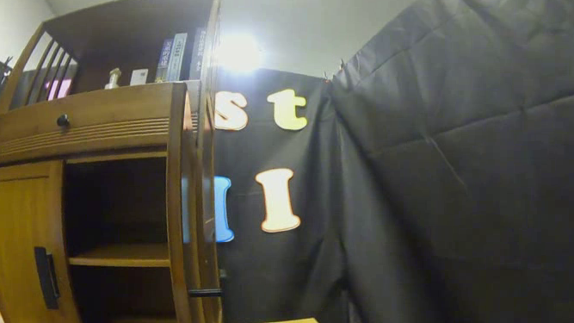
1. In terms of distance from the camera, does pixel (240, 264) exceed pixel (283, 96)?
Nope
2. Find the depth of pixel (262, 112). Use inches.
Approximately 55.6 inches
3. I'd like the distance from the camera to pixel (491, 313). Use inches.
Approximately 15.8 inches
